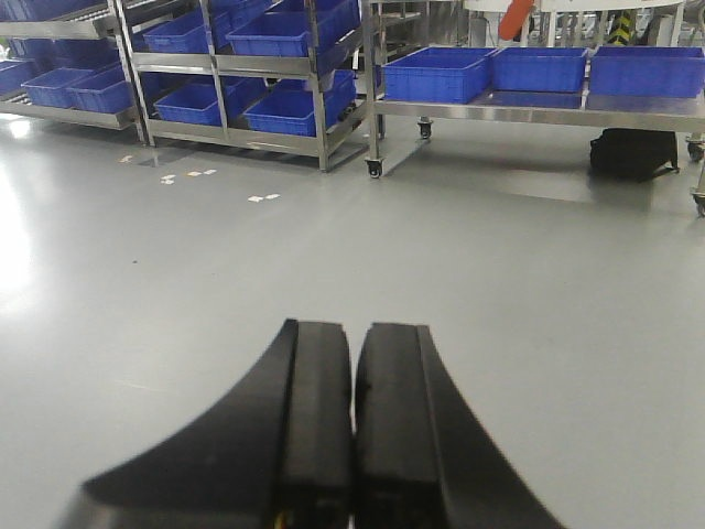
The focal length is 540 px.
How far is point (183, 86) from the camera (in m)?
3.332
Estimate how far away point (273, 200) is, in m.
2.533
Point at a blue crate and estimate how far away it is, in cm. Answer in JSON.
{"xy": [520, 68], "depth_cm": 256.4}
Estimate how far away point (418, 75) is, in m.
2.481
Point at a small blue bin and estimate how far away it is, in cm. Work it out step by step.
Position in the image: (434, 74)
Edge pixels: (384, 72), (489, 76)
Span in pixels = √((489 − 384)² + (76 − 72)²) = 105 px
True span ≈ 51.0 cm
Depth = focal length × true span / span in pixels = 540 × 51.0 / 105 = 262.3 cm
